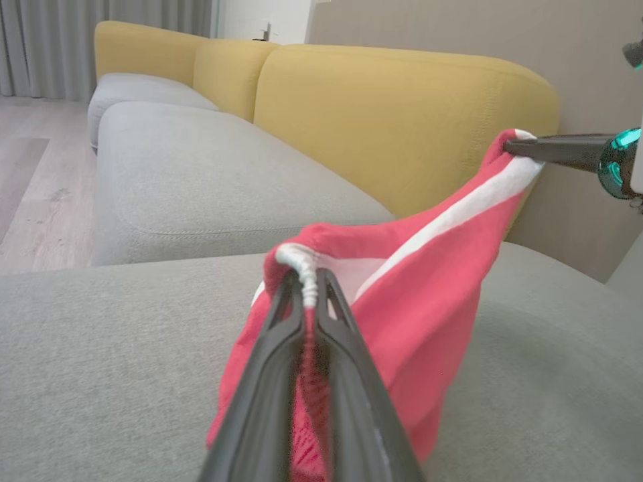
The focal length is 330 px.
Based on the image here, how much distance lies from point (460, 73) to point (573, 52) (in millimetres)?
310

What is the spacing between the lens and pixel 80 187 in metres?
1.268

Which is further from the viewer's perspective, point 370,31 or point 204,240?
point 370,31

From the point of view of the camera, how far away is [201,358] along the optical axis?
0.215 m

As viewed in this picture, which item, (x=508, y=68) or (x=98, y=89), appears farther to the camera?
(x=98, y=89)

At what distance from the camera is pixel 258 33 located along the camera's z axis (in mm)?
2155

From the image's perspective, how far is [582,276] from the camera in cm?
55.9

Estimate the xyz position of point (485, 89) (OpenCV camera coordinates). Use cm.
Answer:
(31.2, -28.9, 63.5)

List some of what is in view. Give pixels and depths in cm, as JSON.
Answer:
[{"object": "yellow upholstered backrest", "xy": [402, 114], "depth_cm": 76.6}]

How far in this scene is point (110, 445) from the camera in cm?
15.4

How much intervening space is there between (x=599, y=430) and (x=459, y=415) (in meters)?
0.120

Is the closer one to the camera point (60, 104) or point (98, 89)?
point (98, 89)

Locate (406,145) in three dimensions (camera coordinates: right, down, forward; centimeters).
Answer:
(19.3, -21.6, 75.6)

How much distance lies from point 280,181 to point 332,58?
1.956 feet

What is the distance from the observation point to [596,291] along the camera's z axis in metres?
0.484

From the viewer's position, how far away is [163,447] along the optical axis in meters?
0.160

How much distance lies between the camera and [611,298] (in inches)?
18.79

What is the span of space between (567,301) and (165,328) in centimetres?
47.6
